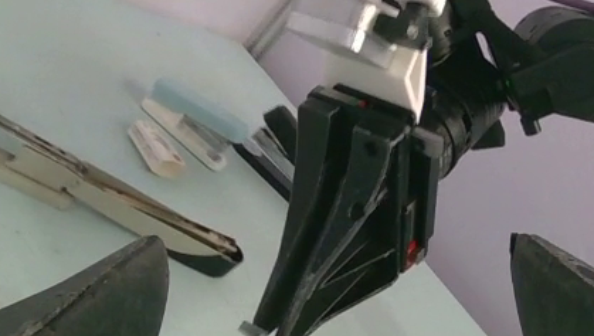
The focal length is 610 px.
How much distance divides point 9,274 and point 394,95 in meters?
0.252

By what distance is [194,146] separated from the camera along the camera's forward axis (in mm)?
633

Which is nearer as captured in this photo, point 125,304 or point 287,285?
point 125,304

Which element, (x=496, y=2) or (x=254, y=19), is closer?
(x=496, y=2)

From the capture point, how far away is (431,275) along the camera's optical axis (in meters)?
0.825

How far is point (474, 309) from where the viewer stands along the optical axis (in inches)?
34.18

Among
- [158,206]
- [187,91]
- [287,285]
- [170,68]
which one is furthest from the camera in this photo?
[170,68]

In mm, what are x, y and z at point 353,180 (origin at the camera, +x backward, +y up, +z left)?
(-297, -6, -28)

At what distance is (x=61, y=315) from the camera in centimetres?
9.7

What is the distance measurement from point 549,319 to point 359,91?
8.04 inches

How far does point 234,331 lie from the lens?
47.2 cm

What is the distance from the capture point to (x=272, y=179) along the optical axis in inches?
27.74

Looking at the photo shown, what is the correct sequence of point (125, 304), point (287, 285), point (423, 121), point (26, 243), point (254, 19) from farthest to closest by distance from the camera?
point (254, 19) → point (26, 243) → point (423, 121) → point (287, 285) → point (125, 304)

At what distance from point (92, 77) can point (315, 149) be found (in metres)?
0.379

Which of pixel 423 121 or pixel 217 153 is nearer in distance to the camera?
pixel 423 121

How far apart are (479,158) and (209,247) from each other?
20.28 inches

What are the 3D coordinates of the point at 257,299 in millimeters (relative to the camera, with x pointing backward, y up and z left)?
(-520, -112, 32)

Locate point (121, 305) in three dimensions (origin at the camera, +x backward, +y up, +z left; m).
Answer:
(-0.120, -0.027, 0.034)

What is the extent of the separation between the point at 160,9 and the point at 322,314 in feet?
2.145

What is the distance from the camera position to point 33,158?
1.403 feet

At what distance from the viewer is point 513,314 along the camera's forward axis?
840mm

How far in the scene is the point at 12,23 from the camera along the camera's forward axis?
1.927ft

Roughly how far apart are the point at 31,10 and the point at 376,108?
18.28 inches
